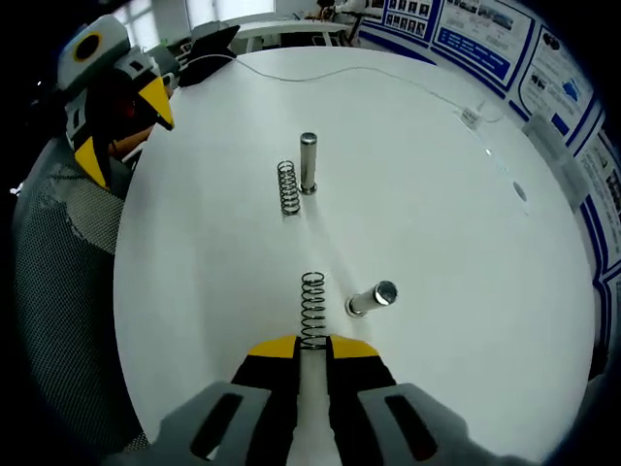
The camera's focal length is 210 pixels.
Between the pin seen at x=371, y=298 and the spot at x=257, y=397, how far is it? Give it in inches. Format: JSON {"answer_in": 2.6}
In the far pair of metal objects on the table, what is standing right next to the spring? A metal pin
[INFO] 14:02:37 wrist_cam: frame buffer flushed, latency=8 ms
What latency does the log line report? 8 ms
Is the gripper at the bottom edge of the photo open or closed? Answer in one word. Closed
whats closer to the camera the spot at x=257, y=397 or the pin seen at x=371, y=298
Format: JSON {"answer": "spot at x=257, y=397"}
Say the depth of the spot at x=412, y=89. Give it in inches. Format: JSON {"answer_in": 12.3}
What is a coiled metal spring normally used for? It stores energy and pushes or pulls back when it is compressed or stretched.
